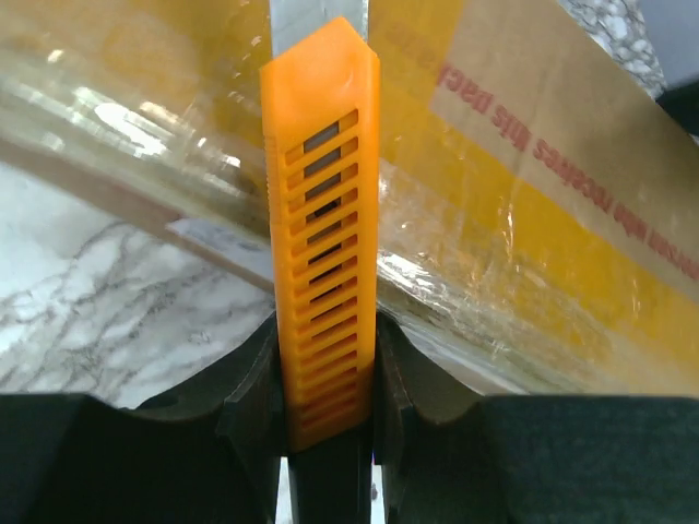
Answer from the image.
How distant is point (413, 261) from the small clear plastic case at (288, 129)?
The camera can't see the small clear plastic case from here.

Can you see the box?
yep

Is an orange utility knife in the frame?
yep

